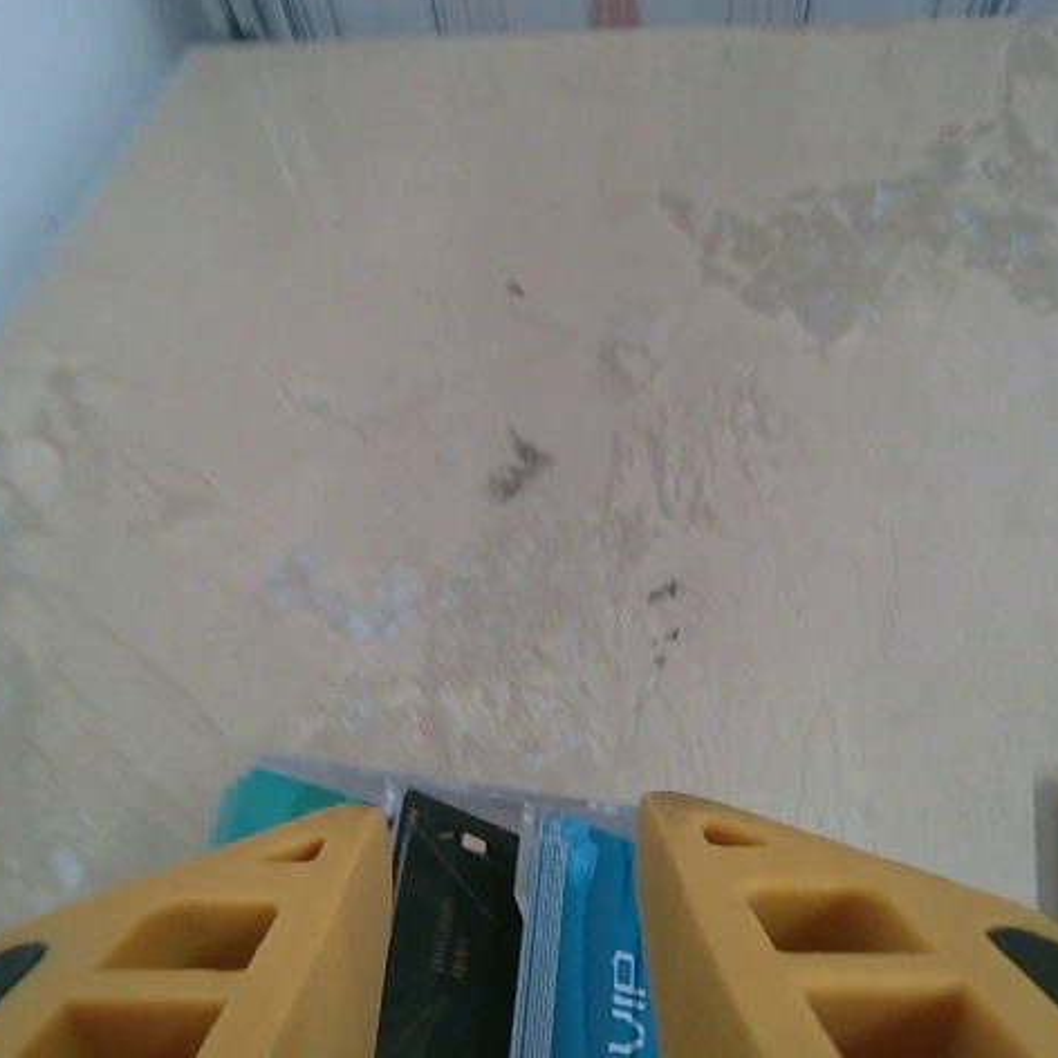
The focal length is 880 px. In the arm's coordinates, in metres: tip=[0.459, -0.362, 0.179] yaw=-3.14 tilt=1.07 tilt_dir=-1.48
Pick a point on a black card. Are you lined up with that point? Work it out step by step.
Black card: at (449, 991)
Going straight down, the gripper lands at: (583, 982)
Offset right in the image ≈ -0.029 m
Offset up in the image ≈ -0.003 m
Image right, in the arm's axes = (cos(yaw), sin(yaw)) = (cos(-3.14), sin(-3.14)) = (-1.000, -0.002)
Image up, in the arm's axes = (-sin(yaw), cos(yaw)) = (0.002, -1.000)
Move = offset right × image right + offset up × image up = -0.029 × (-1.000, -0.002) + (-0.003) × (0.002, -1.000) = (0.029, 0.003) m
New position = tip + move = (0.459, -0.362) + (0.029, 0.003) = (0.488, -0.359) m
Length of the move = √(0.029² + 0.003²) = 0.029 m
Lined up (within 0.02 m)? 0.029 ≥ 0.02, so no
